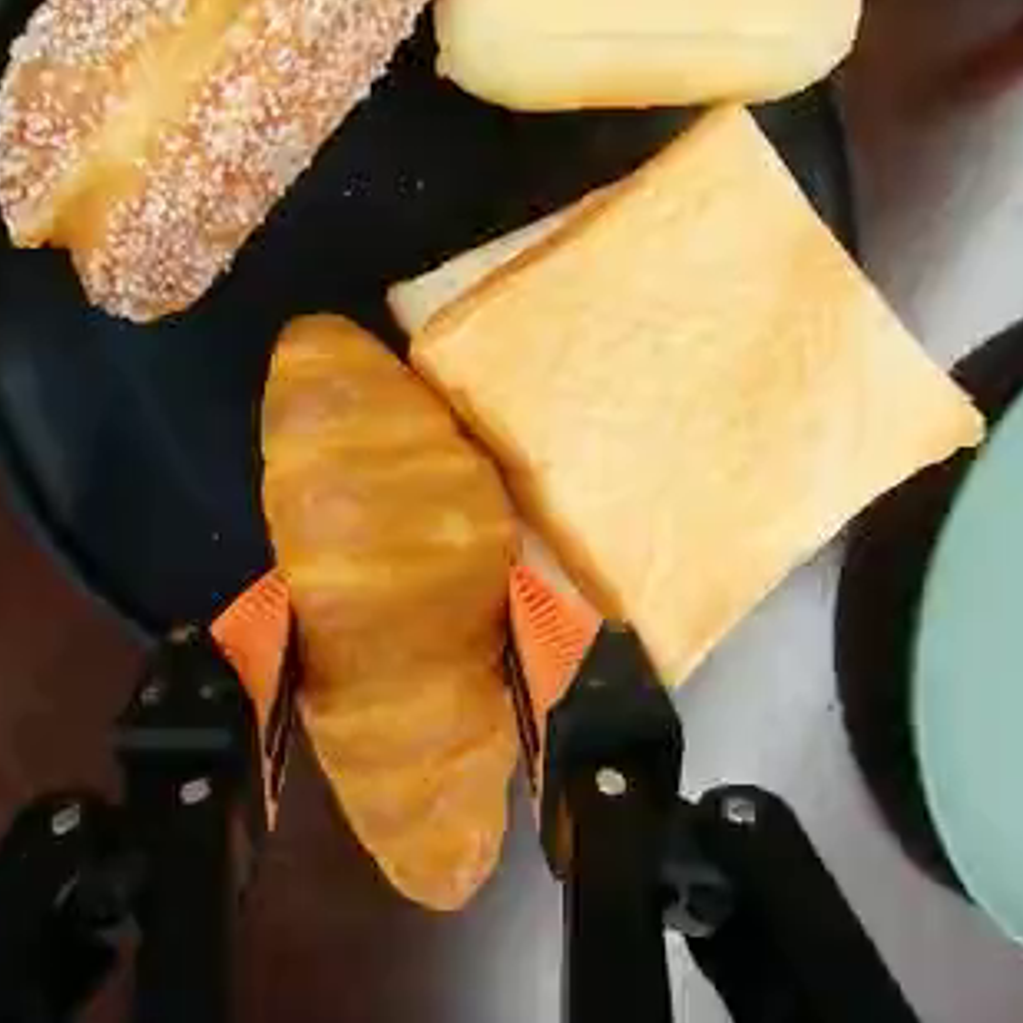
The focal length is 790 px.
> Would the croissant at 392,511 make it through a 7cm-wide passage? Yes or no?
Yes.
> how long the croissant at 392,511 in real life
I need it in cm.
Around 13.7cm.
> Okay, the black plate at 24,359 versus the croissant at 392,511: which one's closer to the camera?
The croissant.
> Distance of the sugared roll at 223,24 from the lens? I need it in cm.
Around 15.5cm.
